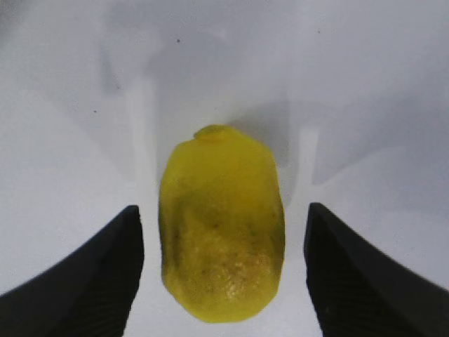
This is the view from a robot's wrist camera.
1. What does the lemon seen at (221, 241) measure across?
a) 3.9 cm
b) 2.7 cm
a) 3.9 cm
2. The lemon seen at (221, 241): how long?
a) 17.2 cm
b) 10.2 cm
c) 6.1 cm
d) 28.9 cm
c) 6.1 cm
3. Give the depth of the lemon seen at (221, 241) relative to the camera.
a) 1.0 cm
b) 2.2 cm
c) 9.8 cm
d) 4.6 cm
c) 9.8 cm
